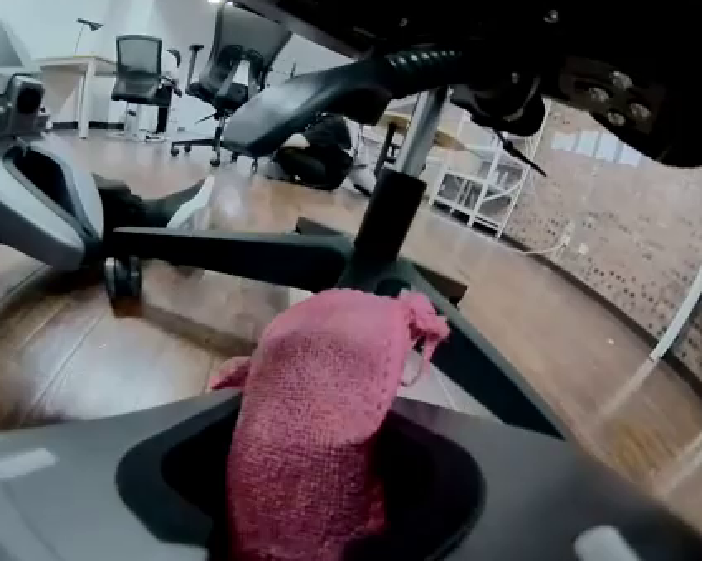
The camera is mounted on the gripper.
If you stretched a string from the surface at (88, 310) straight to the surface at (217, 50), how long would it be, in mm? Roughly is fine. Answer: 1763 mm
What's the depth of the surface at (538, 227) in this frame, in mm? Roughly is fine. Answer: 2705 mm
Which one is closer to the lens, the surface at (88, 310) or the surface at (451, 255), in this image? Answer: the surface at (88, 310)
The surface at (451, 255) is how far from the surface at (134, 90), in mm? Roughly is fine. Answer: 2851 mm
